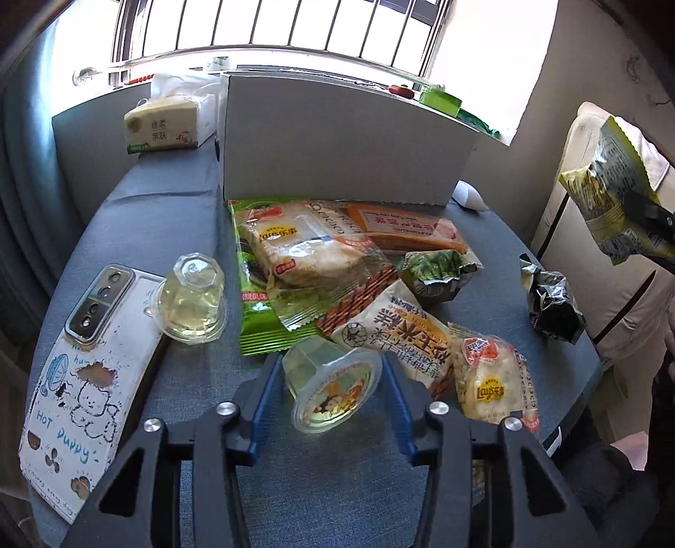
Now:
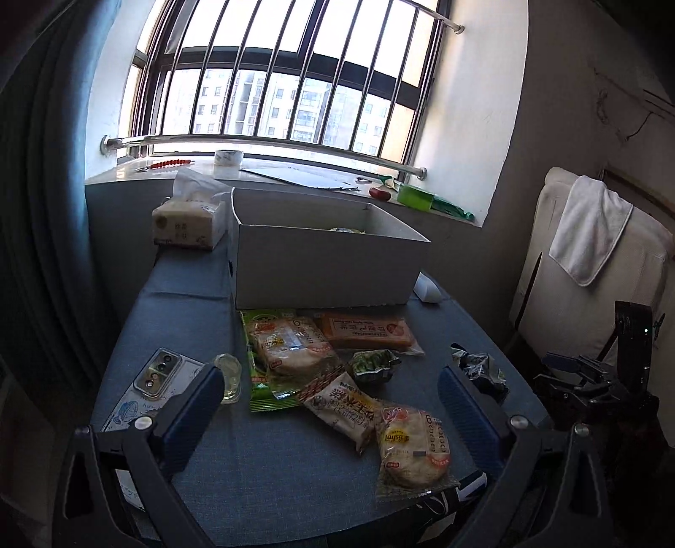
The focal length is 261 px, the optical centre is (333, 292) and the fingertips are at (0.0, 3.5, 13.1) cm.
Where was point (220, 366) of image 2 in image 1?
[183, 275]
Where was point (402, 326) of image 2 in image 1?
[451, 229]
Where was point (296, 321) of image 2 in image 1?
[314, 204]
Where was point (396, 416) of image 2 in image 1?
[484, 353]
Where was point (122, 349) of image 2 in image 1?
[66, 278]
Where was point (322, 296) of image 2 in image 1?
[343, 185]
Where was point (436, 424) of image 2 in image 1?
[523, 364]
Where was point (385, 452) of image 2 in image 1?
[479, 419]
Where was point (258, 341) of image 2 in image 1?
[255, 232]
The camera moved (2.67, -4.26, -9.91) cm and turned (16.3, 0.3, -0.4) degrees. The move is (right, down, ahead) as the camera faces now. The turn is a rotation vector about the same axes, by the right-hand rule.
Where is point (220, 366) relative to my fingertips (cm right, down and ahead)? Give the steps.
In image 1: (183, 275)
Lens distortion: large, but it has little effect on this depth
Corrected for the turn = (183, 275) rotated by (-16.3, -0.3, 0.4) degrees = (178, 349)
Shift in x = 178 - 220 = -42 px
Pixels from centre = 178 - 333 = -155 px
Depth = (focal length · move right - pixels from centre · move ahead) / shift = (261 · 2.67 - (-155) · (-9.91)) / (-42) = (696.87 - 1536.05) / (-42) = -839.18 / (-42) = 20.0 cm
Right of the camera ≈ -9.6 cm
Down from the camera ≈ 6.4 cm
From the fingertips = (right, down, depth) - fingertips = (-9.6, 6.4, 20.0) - (0.0, 3.5, 13.1) = (-9.6, 2.9, 6.9) cm
Between the fingers? no
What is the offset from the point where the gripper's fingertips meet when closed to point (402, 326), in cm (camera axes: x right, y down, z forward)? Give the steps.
In image 1: (451, 229)
Lens distortion: too large to triangulate
Estimated depth ≈ 35.9 cm
Right of the camera ≈ 9.8 cm
Down from the camera ≈ 4.9 cm
From the fingertips = (right, down, depth) - fingertips = (9.8, 4.9, 35.9) - (0.0, 3.5, 13.1) = (9.8, 1.4, 22.8) cm
Between the fingers? no
